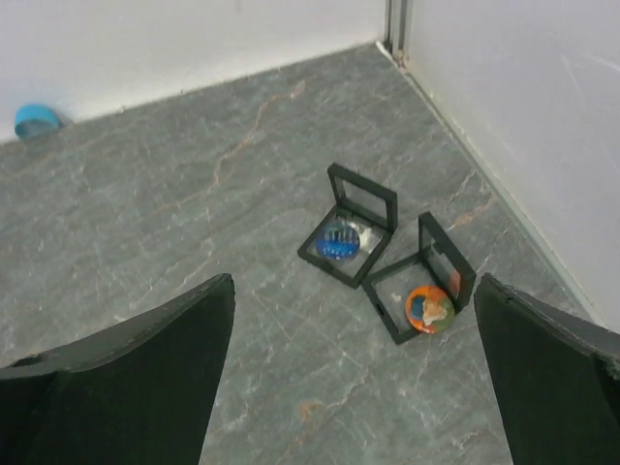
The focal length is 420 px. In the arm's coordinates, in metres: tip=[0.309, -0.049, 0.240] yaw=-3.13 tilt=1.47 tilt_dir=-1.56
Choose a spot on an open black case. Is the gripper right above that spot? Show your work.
Open black case: at (362, 182)
Where the gripper would land: (365, 409)
Error right in the image ≈ 0.001 m
Error up in the image ≈ 0.175 m
Image right, in the arm's axes = (cos(yaw), sin(yaw)) = (cos(-3.13), sin(-3.13)) = (-1.000, -0.012)
Image up, in the arm's axes = (-sin(yaw), cos(yaw)) = (0.012, -1.000)
Move = error right * image right + error up * image up = 0.001 * (-1.000, -0.012) + 0.175 * (0.012, -1.000) = (0.001, -0.175) m
Target = tip + move = (0.309, -0.049) + (0.001, -0.175) = (0.310, -0.224) m
Distance to move = sqrt(0.001^2 + (-0.175)^2) = 0.175 m
Lined up (within 0.02 m)? 0.175 >= 0.02, so no
